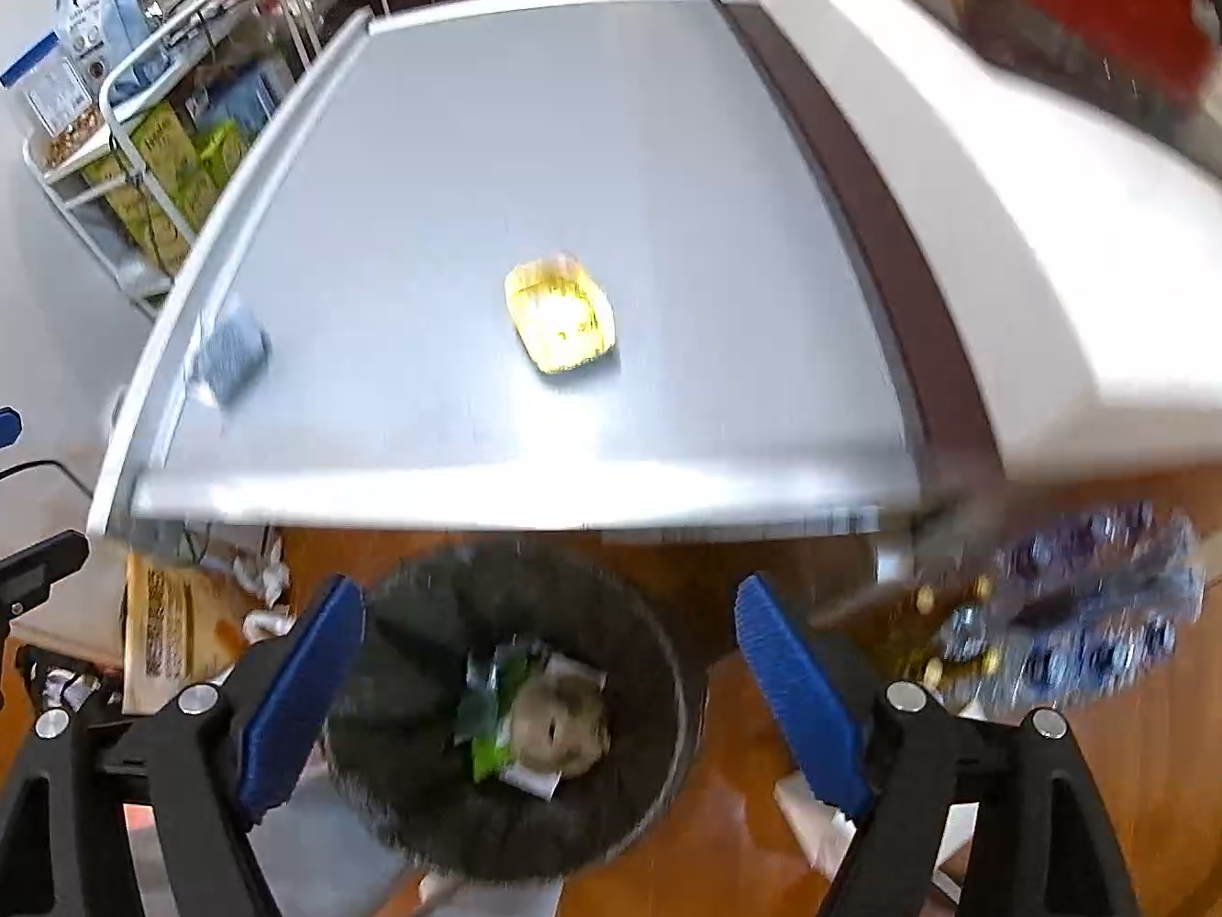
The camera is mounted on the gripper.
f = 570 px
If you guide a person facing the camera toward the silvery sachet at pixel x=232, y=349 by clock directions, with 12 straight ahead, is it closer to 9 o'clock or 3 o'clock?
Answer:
3 o'clock.
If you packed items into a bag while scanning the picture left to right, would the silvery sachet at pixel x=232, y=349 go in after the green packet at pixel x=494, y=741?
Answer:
No.
